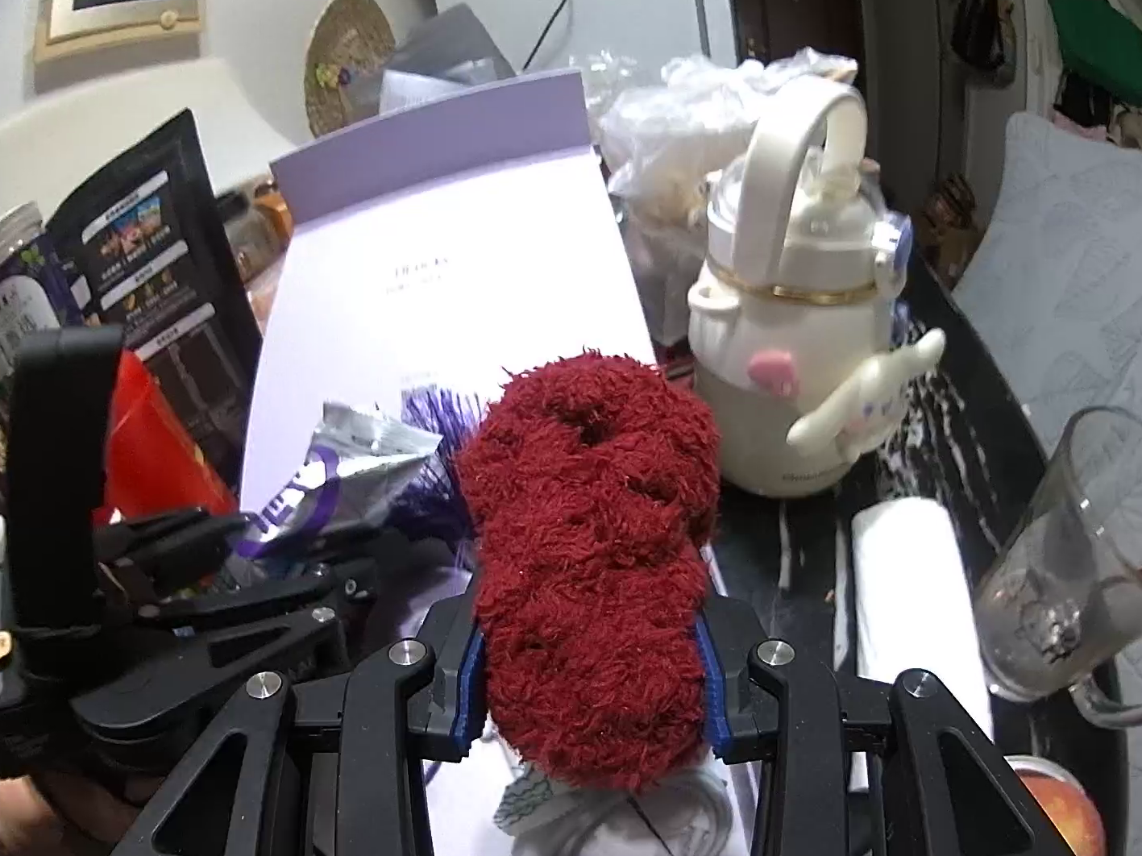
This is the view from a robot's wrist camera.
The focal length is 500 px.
If this photo were printed and then turned round through a half circle, which side would the white teapot be on, left or right?
Left

From the camera's view, the red scrunchie is not on which side of the white teapot: right or left?
Right

Suppose someone stood far beyond both objects, looking straight back toward the camera. Which would be nearer to them, the white teapot or the red scrunchie?
The white teapot

In a camera frame with z pointing forward, is the z-offset from the red scrunchie to the white teapot positive or negative?
Positive

